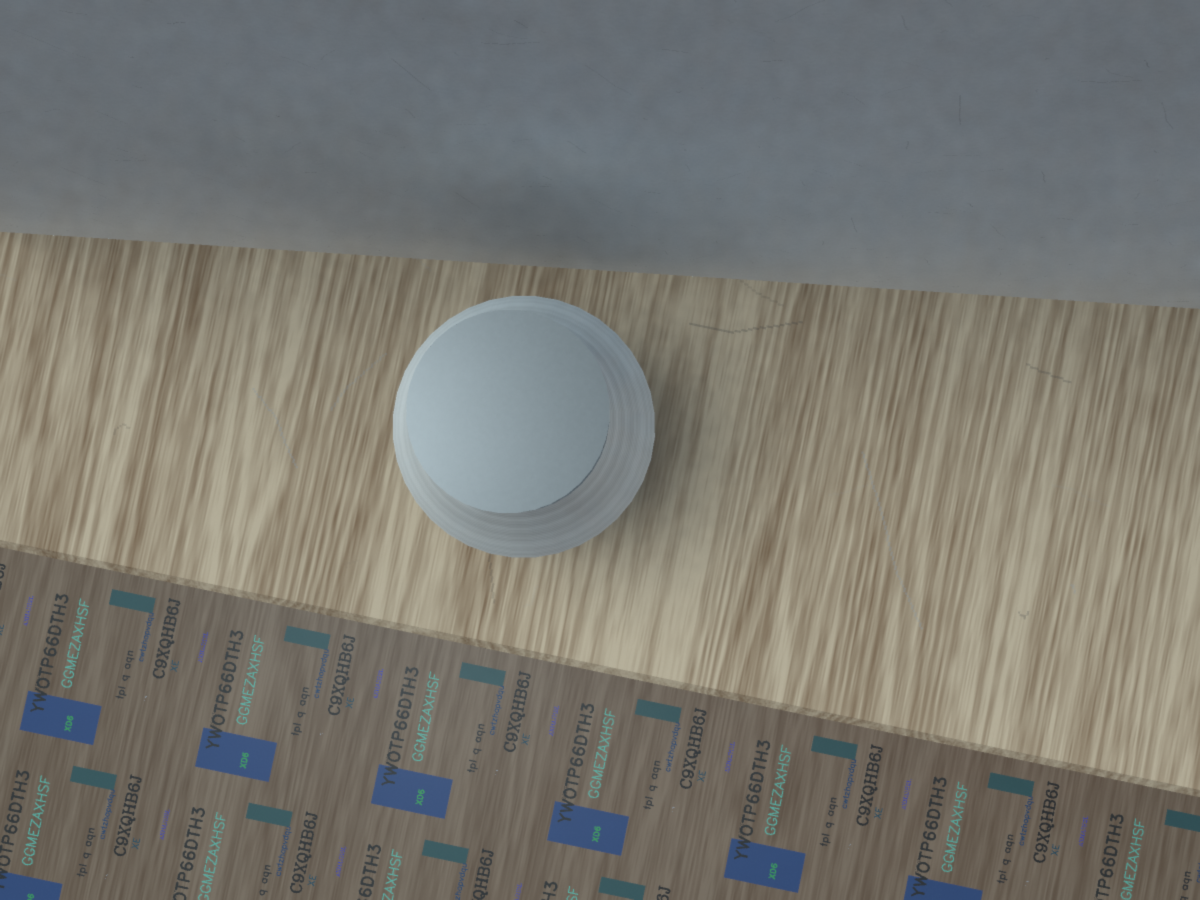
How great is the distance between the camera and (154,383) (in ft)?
1.058

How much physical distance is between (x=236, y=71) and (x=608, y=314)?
0.494 ft

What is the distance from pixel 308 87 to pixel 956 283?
176 mm

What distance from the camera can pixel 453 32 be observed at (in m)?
0.162

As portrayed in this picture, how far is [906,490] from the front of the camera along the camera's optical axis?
32.1 cm

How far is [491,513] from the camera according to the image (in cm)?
21.3

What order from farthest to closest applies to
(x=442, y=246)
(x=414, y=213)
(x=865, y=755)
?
(x=865, y=755) → (x=442, y=246) → (x=414, y=213)

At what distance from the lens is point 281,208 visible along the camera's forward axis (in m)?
0.274

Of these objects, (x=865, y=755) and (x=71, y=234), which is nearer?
(x=71, y=234)

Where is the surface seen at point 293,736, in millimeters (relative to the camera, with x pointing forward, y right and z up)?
(1259, -295, -276)

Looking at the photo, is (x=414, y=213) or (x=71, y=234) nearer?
(x=414, y=213)

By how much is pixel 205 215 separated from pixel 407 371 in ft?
0.281

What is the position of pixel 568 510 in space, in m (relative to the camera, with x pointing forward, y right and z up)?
(0.216, -0.005, -0.010)

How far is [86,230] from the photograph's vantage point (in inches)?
12.38

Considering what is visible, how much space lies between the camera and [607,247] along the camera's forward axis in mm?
294

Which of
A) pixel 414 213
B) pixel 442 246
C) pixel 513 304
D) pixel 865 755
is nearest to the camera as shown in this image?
pixel 513 304

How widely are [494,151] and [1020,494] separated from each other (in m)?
0.170

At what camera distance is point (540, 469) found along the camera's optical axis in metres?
0.192

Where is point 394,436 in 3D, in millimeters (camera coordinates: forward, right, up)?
(231, -36, 2)

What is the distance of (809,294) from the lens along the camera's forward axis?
0.323 metres

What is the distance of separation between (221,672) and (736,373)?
3.432 ft

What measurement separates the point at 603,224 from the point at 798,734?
1.057 metres
